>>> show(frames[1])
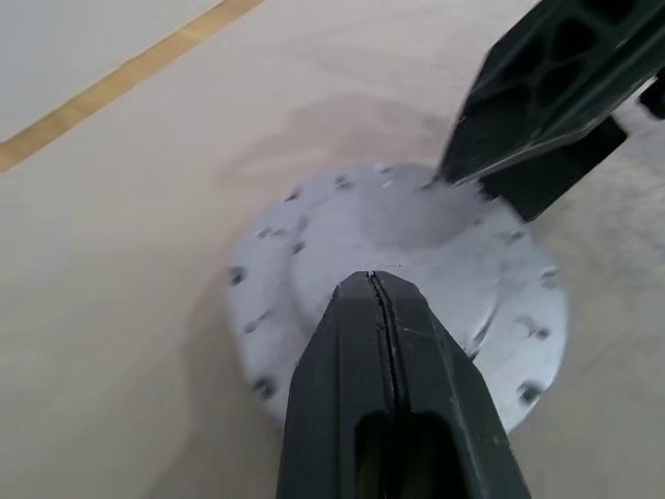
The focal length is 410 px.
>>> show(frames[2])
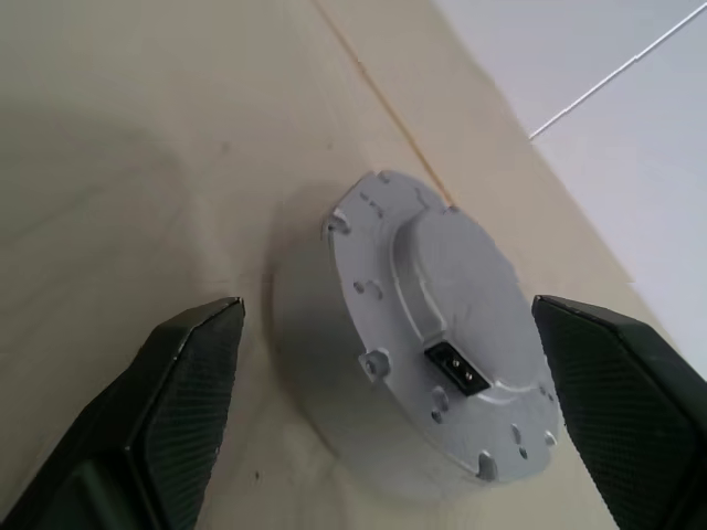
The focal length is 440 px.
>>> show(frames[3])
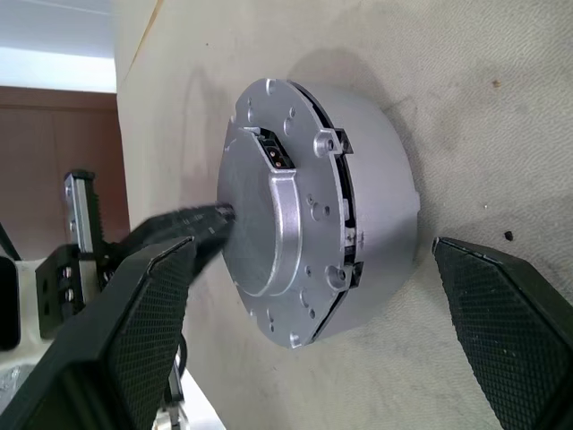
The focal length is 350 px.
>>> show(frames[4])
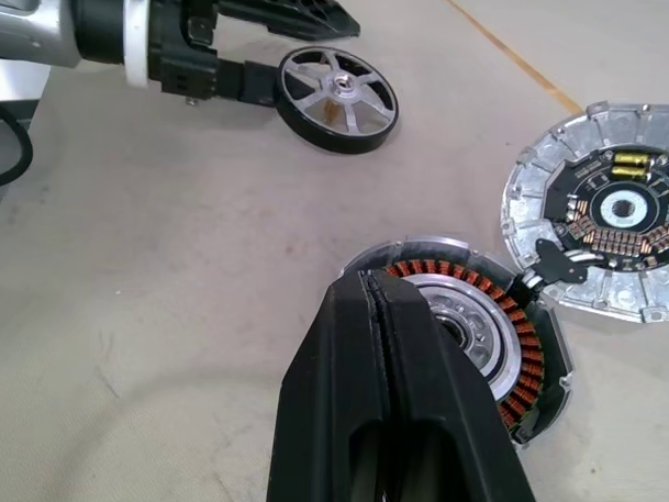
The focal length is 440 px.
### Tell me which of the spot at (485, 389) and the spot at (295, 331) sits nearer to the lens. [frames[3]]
the spot at (485, 389)

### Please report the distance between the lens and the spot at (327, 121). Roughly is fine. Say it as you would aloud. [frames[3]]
ten centimetres

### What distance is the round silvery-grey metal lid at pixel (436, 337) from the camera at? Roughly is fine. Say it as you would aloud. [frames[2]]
ten centimetres

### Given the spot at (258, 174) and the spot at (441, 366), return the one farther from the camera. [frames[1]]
the spot at (258, 174)

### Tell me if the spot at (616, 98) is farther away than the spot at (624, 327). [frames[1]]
no

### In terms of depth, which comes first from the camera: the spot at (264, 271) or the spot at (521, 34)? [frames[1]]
the spot at (521, 34)

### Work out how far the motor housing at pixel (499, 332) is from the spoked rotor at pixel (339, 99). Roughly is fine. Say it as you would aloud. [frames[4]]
eighteen centimetres

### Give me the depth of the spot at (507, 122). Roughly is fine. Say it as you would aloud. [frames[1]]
nine centimetres

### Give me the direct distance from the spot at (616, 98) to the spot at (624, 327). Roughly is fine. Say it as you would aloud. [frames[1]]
nine centimetres

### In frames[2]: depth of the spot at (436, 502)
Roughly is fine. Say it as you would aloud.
twelve centimetres

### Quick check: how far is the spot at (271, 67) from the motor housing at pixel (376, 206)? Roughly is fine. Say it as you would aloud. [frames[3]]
ten centimetres

